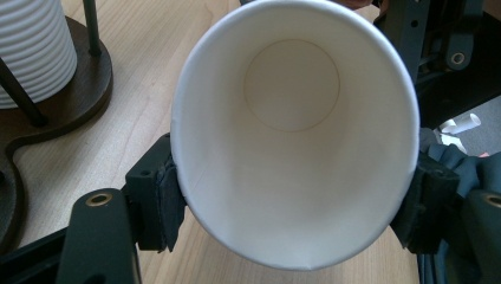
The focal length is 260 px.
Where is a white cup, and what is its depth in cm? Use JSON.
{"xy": [297, 117], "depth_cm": 12.1}
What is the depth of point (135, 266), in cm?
4.7
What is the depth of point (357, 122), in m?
0.09
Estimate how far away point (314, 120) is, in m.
0.12
